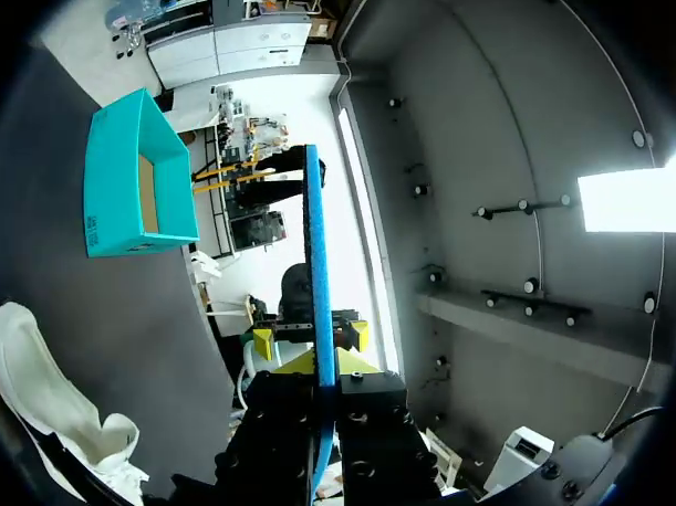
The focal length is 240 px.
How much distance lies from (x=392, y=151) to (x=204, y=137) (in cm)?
277.4

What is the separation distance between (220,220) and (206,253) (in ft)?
1.583

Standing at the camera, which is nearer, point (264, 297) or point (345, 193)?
point (264, 297)

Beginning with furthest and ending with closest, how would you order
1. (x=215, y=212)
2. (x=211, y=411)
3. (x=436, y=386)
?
(x=436, y=386) → (x=215, y=212) → (x=211, y=411)

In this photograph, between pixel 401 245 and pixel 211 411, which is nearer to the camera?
pixel 211 411

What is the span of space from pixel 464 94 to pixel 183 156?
8.715 ft

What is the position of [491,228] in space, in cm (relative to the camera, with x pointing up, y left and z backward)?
(27.6, -164.3, -210.0)

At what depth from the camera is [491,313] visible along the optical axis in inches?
77.48

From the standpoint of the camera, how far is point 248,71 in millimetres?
2265

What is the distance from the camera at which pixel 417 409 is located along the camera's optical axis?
3.453 metres

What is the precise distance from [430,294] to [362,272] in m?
1.064

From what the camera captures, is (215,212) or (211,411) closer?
(211,411)

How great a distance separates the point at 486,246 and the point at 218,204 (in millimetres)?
3339

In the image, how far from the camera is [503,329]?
5.865 ft

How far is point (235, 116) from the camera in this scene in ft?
8.717

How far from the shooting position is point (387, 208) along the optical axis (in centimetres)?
320.4

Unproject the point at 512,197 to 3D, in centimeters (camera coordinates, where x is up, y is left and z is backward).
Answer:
(54.8, -168.1, -174.0)

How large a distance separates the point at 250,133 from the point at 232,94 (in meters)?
0.668

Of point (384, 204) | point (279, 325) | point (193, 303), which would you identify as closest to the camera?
point (279, 325)

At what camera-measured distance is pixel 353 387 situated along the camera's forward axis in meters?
0.064

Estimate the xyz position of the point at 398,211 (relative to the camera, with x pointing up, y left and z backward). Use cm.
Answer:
(59.5, -87.1, -323.8)

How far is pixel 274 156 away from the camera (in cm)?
218.5

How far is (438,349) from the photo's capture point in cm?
344.1
